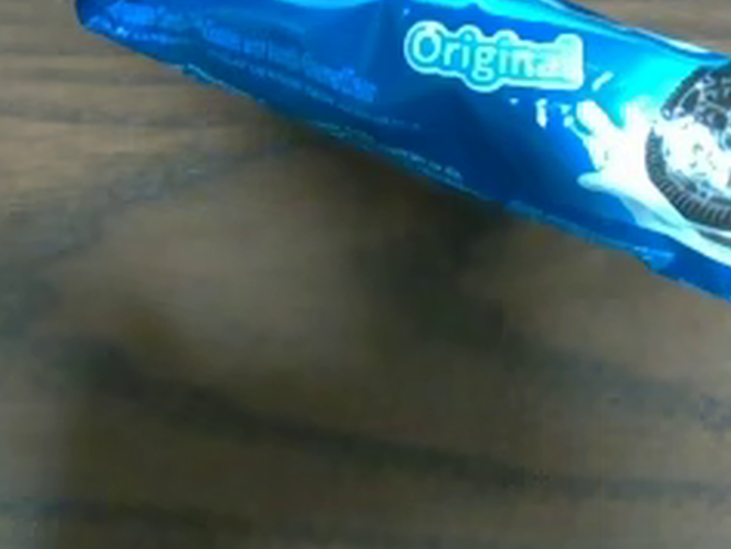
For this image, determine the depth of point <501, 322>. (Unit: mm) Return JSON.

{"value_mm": 205}

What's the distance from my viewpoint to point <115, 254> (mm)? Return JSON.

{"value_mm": 206}

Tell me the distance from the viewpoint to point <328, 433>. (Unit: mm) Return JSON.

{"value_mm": 198}

